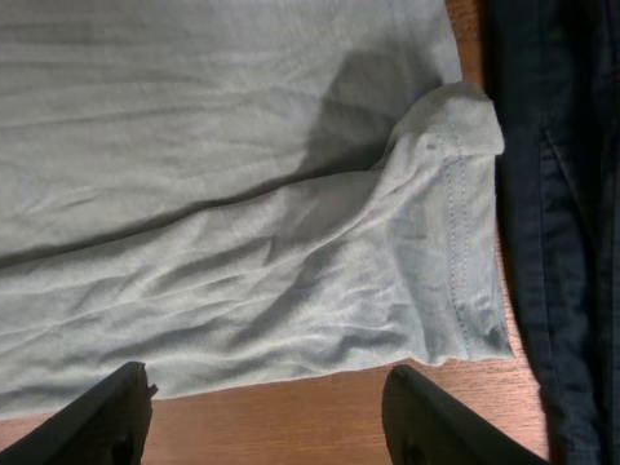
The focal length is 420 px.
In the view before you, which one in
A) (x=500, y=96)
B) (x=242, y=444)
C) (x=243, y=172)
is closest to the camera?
(x=500, y=96)

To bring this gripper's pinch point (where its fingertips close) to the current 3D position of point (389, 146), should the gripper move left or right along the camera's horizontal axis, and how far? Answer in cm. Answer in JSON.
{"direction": "right", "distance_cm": 4.1}

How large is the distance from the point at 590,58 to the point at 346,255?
0.118 m

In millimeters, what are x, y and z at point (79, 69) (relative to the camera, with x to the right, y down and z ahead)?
(-112, -80, 192)

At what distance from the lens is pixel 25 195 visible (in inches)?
8.42

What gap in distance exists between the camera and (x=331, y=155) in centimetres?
19.6

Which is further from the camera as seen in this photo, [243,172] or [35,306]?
[35,306]

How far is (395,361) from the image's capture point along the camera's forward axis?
0.729 feet

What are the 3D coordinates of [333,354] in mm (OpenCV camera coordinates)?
(12, 64, 223)

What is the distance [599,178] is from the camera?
6.95 inches

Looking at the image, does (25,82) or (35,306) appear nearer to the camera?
(25,82)

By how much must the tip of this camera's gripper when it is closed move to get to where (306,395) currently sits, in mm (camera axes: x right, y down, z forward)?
(8, 59, 148)

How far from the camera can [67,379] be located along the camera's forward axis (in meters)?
0.252

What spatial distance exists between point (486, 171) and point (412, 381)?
0.132m

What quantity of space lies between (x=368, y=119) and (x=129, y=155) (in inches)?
4.65

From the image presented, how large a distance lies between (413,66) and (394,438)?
150 mm

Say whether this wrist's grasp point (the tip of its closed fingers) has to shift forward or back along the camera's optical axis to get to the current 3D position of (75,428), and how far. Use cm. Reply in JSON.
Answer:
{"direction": "back", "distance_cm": 3.5}

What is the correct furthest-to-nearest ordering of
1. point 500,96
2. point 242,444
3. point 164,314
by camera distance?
point 242,444 → point 164,314 → point 500,96

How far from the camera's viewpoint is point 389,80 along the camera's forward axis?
186mm

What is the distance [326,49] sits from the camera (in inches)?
7.22

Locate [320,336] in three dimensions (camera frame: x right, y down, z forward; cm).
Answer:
(0.5, 5.4, 22.1)

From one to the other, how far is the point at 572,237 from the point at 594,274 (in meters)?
0.018

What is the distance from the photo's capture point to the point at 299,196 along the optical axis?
0.627ft

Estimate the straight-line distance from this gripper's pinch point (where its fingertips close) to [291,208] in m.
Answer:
0.108

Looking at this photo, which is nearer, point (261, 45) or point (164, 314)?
point (261, 45)

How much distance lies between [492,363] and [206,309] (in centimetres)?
15.4

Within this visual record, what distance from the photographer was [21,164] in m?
0.208
